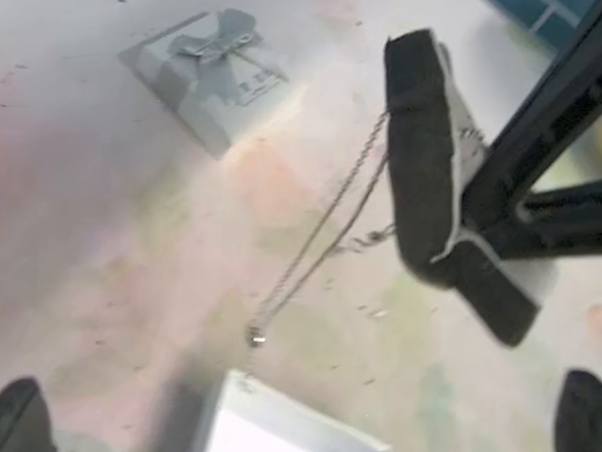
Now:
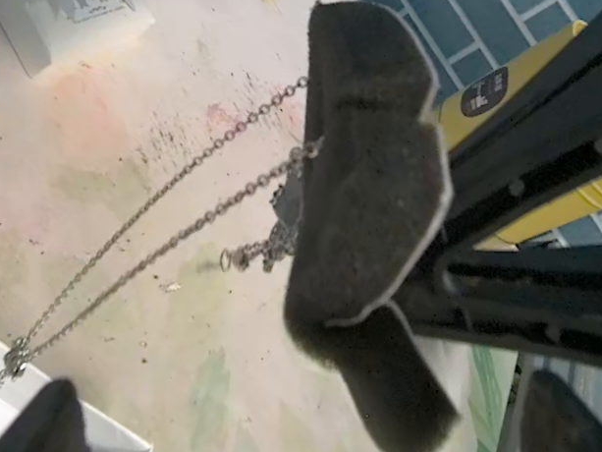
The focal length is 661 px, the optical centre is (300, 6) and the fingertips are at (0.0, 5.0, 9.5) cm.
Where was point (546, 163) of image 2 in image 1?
[562, 114]
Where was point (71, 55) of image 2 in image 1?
[246, 134]
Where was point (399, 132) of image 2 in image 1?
[426, 124]
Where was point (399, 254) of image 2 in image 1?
[446, 202]
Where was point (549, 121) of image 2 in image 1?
[558, 83]
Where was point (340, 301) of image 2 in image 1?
[438, 236]
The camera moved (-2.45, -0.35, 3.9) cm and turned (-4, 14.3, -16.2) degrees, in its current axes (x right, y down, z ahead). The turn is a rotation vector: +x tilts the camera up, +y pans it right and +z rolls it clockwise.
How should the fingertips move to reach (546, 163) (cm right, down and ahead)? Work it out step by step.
Same point in image 1: (562, 114)
Lens distortion: small
Without the rotation = (562, 114) rotated by (4, -14.3, 16.2) degrees = (354, 104)
Parallax in x = 354 - 546 = -192 px
Pixels from centre = 354 - 300 = 54 px
Depth = (focal length * move right - pixels from centre * move ahead) / parallax = (661 * (-2.45) - 54 * 3.9) / (-192) = (-1619.45 - 210.6) / (-192) = -1830.05 / (-192) = 9.5 cm
Right of the camera: about 3.6 cm
Down from the camera: about 2.1 cm
From the fingertips = (right, down, depth) - fingertips = (3.6, 2.1, 9.5) - (0.0, 5.0, 9.5) = (3.6, -2.9, 0.0) cm
Is that point where the fingertips would close? no
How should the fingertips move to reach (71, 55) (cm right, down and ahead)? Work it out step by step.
Same point in image 1: (246, 134)
Lens distortion: small, but non-square pixels can throw off triangulation
Estimated depth: about 31.2 cm
Right of the camera: about -10.8 cm
Down from the camera: about 2.1 cm
From the fingertips = (right, down, depth) - fingertips = (-10.8, 2.1, 31.2) - (0.0, 5.0, 9.5) = (-10.8, -2.9, 21.7) cm
Is that point where the fingertips would close? no
